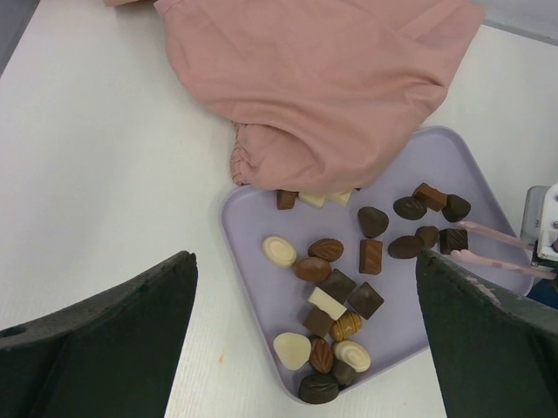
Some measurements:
- If I'm looking through this camera, how far away is the point at <511, 377>, in cm?
- Close to 7.5 centimetres.
- Could you check which is nearer to the camera, the lilac tray located at <445, 165> or the chocolate located at <339, 285>?
- The closer one is the chocolate.
- How far back from the lens is the pink cloth located at <318, 78>, in cm?
- Estimated at 40.6 centimetres.
